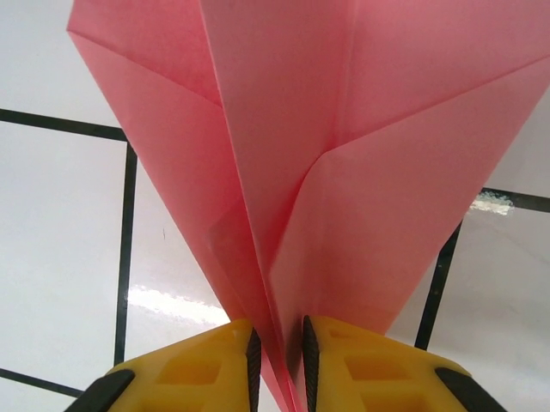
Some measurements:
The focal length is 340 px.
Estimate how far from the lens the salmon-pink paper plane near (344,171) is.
8.7 centimetres

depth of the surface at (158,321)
11.8 centimetres

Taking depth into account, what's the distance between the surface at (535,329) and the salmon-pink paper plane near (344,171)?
7.4 centimetres

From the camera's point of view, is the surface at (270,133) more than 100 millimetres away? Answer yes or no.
no

